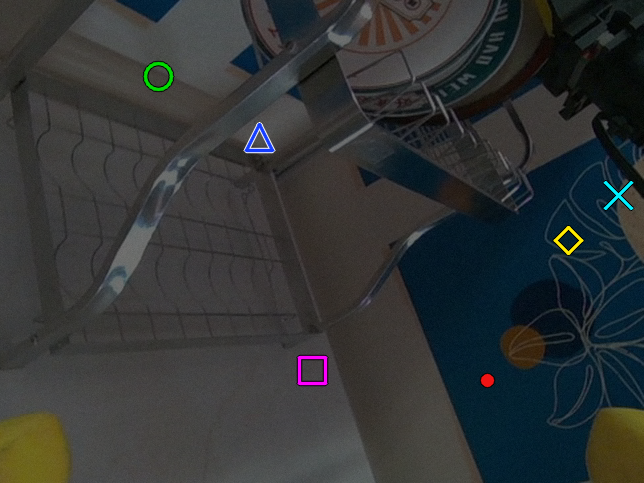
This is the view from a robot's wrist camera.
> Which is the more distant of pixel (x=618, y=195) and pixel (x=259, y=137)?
Looks like pixel (x=259, y=137).
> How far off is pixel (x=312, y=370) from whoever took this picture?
It's roughly 30.1 in from the lens.
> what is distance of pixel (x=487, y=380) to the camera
Close to 30.4 in.
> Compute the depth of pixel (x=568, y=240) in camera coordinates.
28.8 in, roughly.
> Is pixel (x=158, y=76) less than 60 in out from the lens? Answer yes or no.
Yes
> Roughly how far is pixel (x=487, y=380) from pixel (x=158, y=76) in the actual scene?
I'd say 24.9 in.
